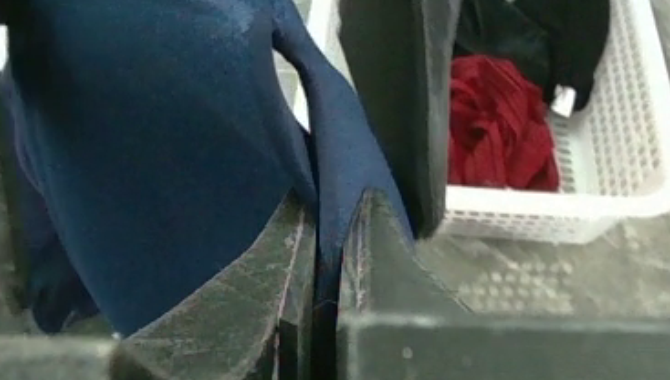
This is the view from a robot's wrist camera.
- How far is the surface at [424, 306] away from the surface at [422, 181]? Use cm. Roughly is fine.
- 10 centimeters
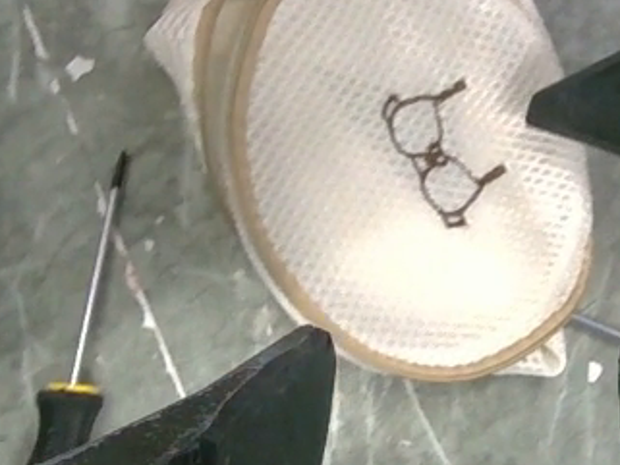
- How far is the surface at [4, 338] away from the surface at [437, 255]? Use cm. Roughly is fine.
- 14 centimeters
